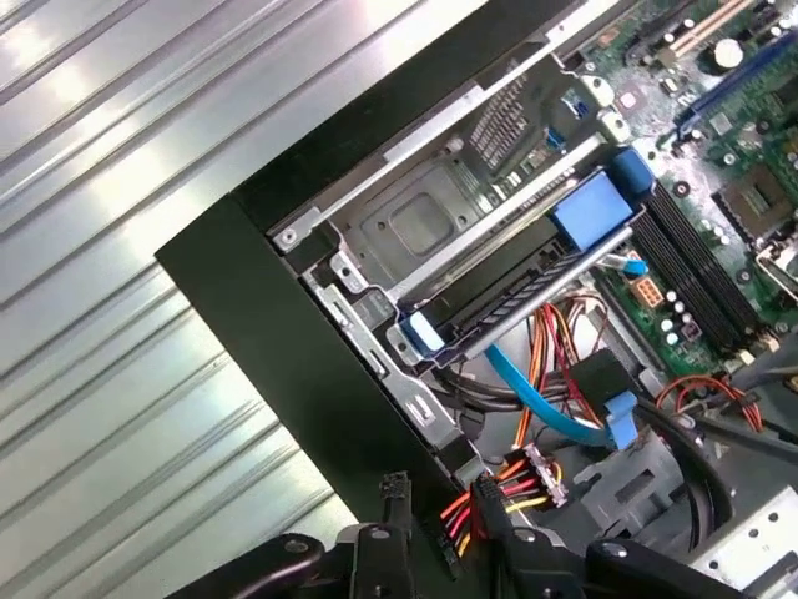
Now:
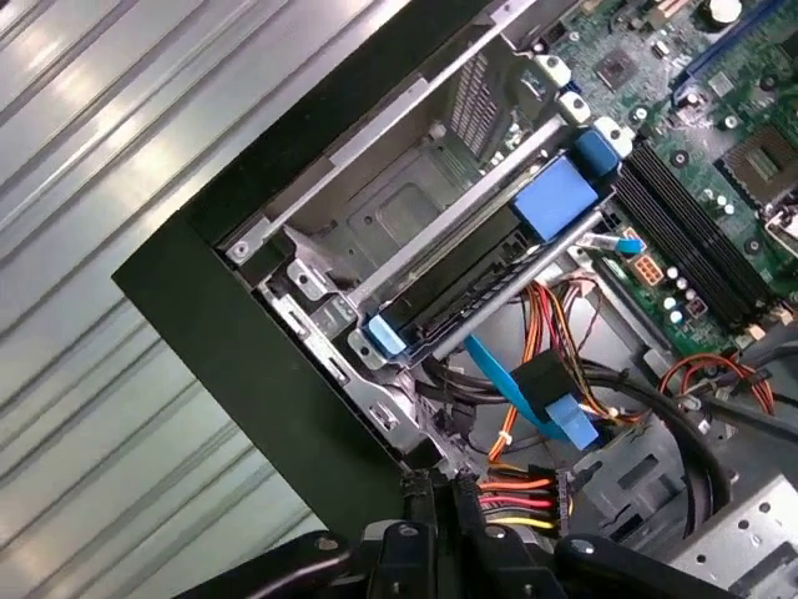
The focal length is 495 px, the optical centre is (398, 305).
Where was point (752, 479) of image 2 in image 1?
[748, 495]
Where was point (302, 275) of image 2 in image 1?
[344, 267]
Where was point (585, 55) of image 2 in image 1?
hidden
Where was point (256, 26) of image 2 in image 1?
[282, 27]
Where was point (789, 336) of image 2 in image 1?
[776, 363]
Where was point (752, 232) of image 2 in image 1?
[744, 263]
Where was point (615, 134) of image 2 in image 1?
[651, 155]
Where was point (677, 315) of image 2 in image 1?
[673, 337]
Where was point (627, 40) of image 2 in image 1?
[639, 75]
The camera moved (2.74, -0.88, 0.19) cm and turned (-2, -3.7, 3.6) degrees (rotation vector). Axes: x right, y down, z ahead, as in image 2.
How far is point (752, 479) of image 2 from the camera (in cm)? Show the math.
Match in image 1: (748, 495)
Lens distortion: small
Without the rotation = (748, 495) rotated by (2, 3.7, -3.6) degrees = (805, 460)
Disparity in x = 805 - 752 = 53 px
Pixels from centre = 805 - 398 = 407 px
Depth = (focal length · move right - pixels from centre · move ahead) / disparity = (495 · 2.74 - 407 · 0.19) / 53 = (1356.3 - 77.33) / 53 = 1278.97 / 53 = 24.1 cm
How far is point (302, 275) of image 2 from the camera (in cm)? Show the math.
Match in image 1: (344, 267)
Lens distortion: small
Without the rotation = (344, 267) rotated by (2, 3.7, -3.6) degrees = (373, 252)
Disparity in x = 373 - 302 = 71 px
Pixels from centre = 373 - 398 = -25 px
Depth = (focal length · move right - pixels from centre · move ahead) / disparity = (495 · 2.74 - (-25) · 0.19) / 71 = (1356.3 - (-4.75)) / 71 = 1361.05 / 71 = 19.2 cm
